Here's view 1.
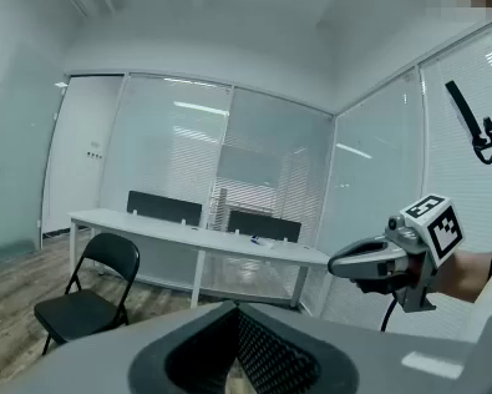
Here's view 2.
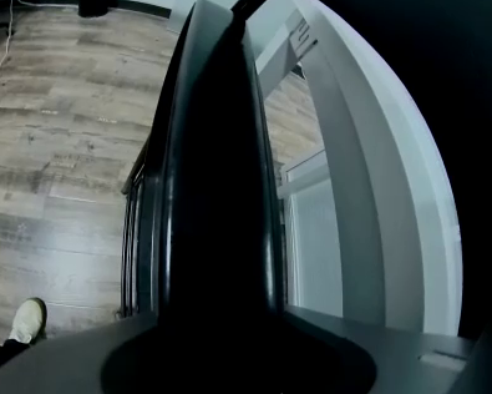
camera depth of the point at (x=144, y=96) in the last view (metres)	0.82
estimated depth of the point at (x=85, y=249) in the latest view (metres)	0.53
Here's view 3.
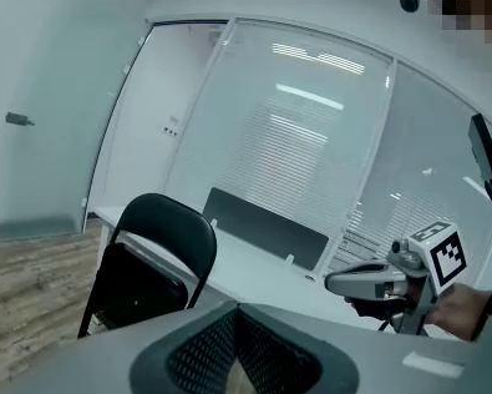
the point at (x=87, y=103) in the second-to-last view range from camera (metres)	0.67
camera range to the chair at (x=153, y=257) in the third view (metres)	0.68
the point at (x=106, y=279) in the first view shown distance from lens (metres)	1.61
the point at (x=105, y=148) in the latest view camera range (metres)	1.83
